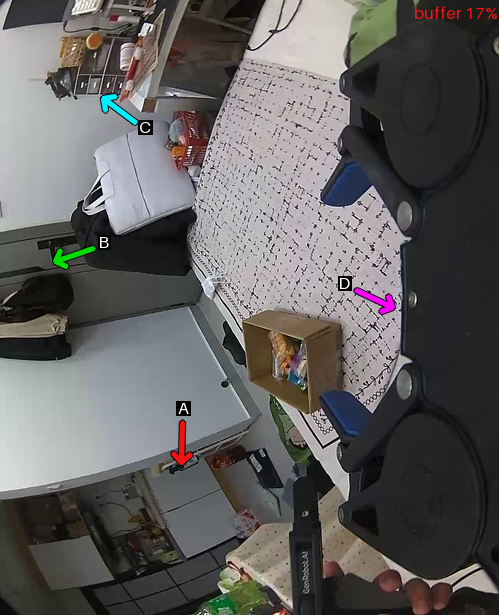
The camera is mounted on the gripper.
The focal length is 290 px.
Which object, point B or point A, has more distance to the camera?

Point A.

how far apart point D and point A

173.1 cm.

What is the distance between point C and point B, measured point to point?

84.3 cm.

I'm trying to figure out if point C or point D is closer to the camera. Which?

Point D.

